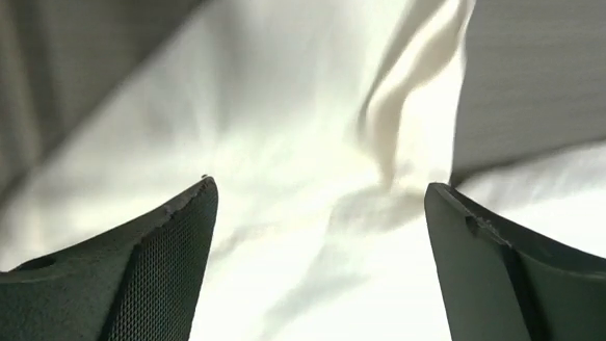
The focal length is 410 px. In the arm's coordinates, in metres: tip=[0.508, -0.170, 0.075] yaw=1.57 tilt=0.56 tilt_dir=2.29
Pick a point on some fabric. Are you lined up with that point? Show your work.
Fabric: pixel (306, 90)
Going straight down, the gripper lands at: (279, 126)
Offset right in the picture ≈ 0.013 m
Offset up in the picture ≈ 0.016 m
Picture right, in the arm's axes = (cos(yaw), sin(yaw)) = (cos(1.57), sin(1.57)) = (0.001, 1.000)
Picture up, in the arm's axes = (-sin(yaw), cos(yaw)) = (-1.000, 0.001)
Move = offset right × picture right + offset up × picture up = 0.013 × (0.001, 1.000) + 0.016 × (-1.000, 0.001) = (-0.016, 0.013) m
Target = tip + move = (0.508, -0.170) + (-0.016, 0.013) = (0.492, -0.157) m
Distance to move = √((-0.016)² + 0.013²) = 0.021 m
Lined up (within 0.02 m)? 0.021 ≥ 0.02, so no
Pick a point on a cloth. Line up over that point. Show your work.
Cloth: pixel (593, 198)
Going straight down, the gripper lands at: (279, 126)
Offset right in the picture ≈ 0.292 m
Offset up in the picture ≈ -0.142 m
Picture right, in the arm's axes = (cos(yaw), sin(yaw)) = (cos(1.57), sin(1.57)) = (0.001, 1.000)
Picture up, in the arm's axes = (-sin(yaw), cos(yaw)) = (-1.000, 0.001)
Move = offset right × picture right + offset up × picture up = 0.292 × (0.001, 1.000) + (-0.142) × (-1.000, 0.001) = (0.142, 0.292) m
Target = tip + move = (0.508, -0.170) + (0.142, 0.292) = (0.650, 0.122) m
Distance to move = √(0.142² + 0.292²) = 0.325 m
Lined up already (within 0.02 m)? 0.325 ≥ 0.02, so no
